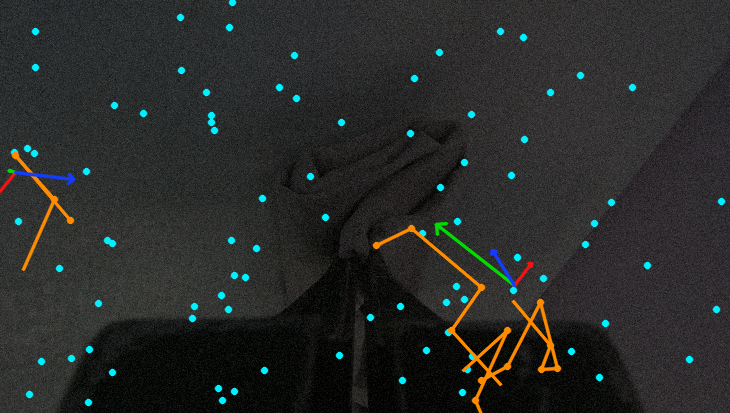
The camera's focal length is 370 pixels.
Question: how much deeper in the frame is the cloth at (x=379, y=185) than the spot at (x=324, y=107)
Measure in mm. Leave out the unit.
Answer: 21

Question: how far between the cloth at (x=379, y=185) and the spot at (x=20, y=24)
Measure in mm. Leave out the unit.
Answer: 110

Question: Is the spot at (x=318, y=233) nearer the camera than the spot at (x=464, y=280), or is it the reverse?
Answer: spot at (x=318, y=233)

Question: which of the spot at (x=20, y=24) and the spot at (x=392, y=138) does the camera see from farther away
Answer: spot at (x=392, y=138)

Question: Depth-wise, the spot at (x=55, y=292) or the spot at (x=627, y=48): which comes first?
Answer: spot at (x=55, y=292)

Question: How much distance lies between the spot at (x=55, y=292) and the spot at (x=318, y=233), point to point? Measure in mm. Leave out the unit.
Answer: 81

